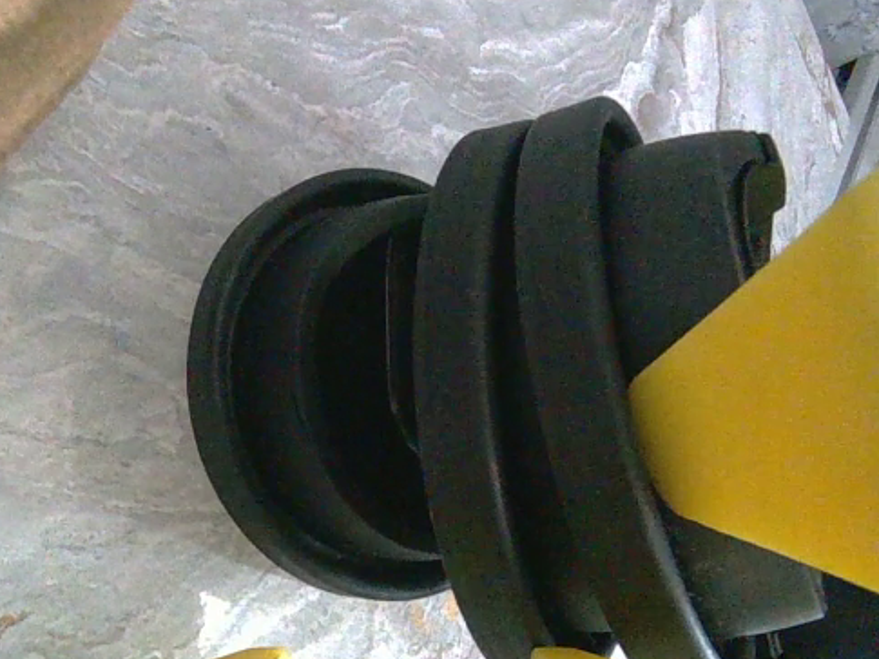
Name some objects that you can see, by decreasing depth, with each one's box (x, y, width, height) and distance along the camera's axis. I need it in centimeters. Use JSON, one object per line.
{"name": "black plastic cylindrical part", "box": [188, 170, 258, 429], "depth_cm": 11.6}
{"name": "black plastic cylindrical part", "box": [604, 132, 221, 509], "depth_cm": 8.0}

